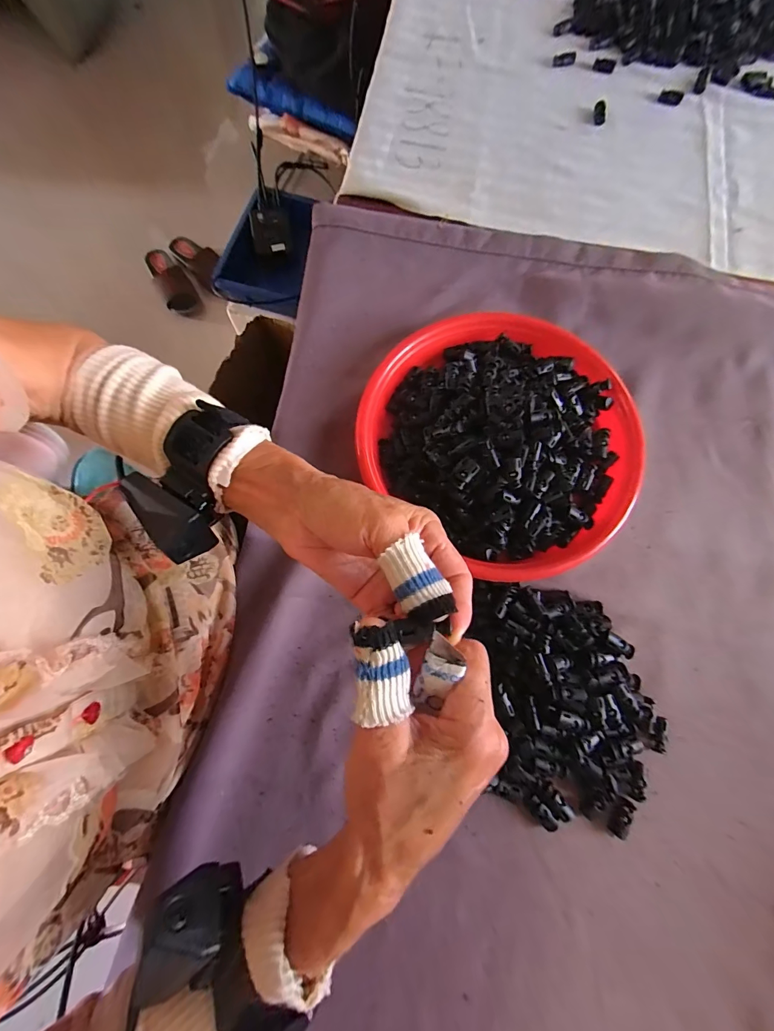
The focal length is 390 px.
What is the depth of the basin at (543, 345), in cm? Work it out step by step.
Edges: (353, 441), (645, 441)
Physical span ~ 26.8 cm
Apparent span = 645 - 353 = 292 px
Distance = focal length * physical span / apparent span = 390 * 26.8 / 292 = 35.8 cm
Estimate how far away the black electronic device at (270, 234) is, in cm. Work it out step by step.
Edges: (270, 207), (270, 256)
Physical span ~ 9.6 cm
Apparent span = 256 - 207 = 49 px
Distance = focal length * physical span / apparent span = 390 * 9.6 / 49 = 76.4 cm
